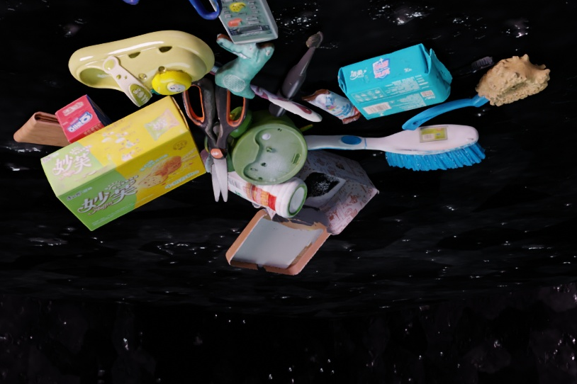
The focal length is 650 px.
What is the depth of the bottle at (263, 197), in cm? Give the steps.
Edge pixels: (205, 167), (306, 197)
Real size parallel to the image plane ≈ 17.6 cm
Apparent size = √((306 - 205)² + (197 - 167)²) = 105 px
Distance = focal length × real size / apparent size = 650 × 17.6 / 105 = 109.0 cm
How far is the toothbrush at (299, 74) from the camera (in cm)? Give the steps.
Edge pixels: (320, 32), (274, 116)
Real size parallel to the image plane ≈ 12.8 cm
Apparent size = √((320 - 274)² + (116 - 32)²) = 96 px
Distance = focal length × real size / apparent size = 650 × 12.8 / 96 = 86.7 cm
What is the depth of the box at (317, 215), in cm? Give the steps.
Edge pixels: (352, 160), (249, 268)
Real size parallel to the image plane ≈ 27.4 cm
Apparent size = √((352 - 249)² + (268 - 160)²) = 149 px
Distance = focal length × real size / apparent size = 650 × 27.4 / 149 = 119.5 cm
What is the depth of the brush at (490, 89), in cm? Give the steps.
Edge pixels: (401, 127), (549, 74)
Real size parallel to the image plane ≈ 22.7 cm
Apparent size = √((549 - 401)² + (127 - 74)²) = 157 px
Distance = focal length × real size / apparent size = 650 × 22.7 / 157 = 94.0 cm
